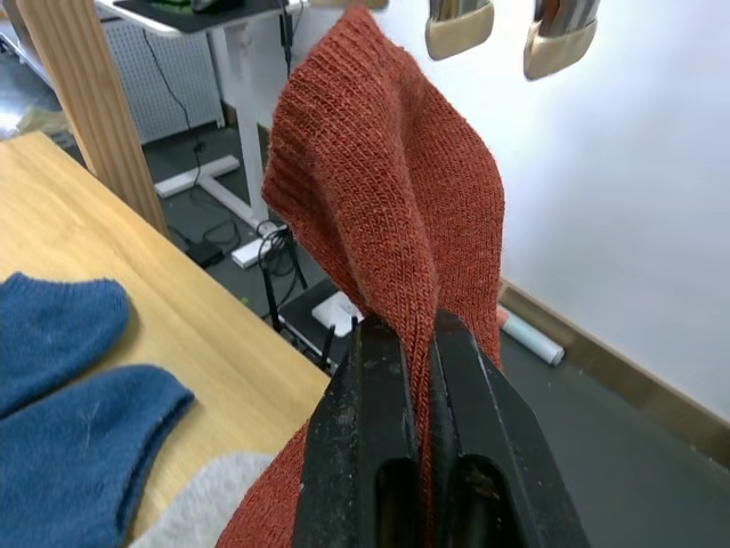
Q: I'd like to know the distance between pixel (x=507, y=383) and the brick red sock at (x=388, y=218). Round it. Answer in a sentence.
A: The straight-line distance between pixel (x=507, y=383) and the brick red sock at (x=388, y=218) is 0.04m.
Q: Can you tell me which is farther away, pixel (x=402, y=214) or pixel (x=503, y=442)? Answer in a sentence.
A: Given pixel (x=402, y=214) and pixel (x=503, y=442), the farther one from the lens is pixel (x=402, y=214).
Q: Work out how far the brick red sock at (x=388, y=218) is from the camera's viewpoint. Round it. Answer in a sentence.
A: From the viewpoint of this photo, the brick red sock at (x=388, y=218) is 0.09m away.
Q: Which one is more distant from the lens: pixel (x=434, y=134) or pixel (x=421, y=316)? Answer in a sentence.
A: Of pixel (x=434, y=134) and pixel (x=421, y=316), the more remote from the camera is pixel (x=434, y=134).
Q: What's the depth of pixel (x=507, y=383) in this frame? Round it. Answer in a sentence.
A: Along the camera's viewing axis, pixel (x=507, y=383) is 0.07m out.
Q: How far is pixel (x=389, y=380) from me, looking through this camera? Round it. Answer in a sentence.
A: Along the camera's viewing axis, pixel (x=389, y=380) is 0.07m out.
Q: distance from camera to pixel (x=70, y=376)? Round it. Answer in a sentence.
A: The range from the camera to pixel (x=70, y=376) is 0.28m.
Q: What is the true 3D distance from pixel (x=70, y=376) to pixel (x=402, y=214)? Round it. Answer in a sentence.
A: As the crow flies, pixel (x=70, y=376) to pixel (x=402, y=214) is 0.28m.
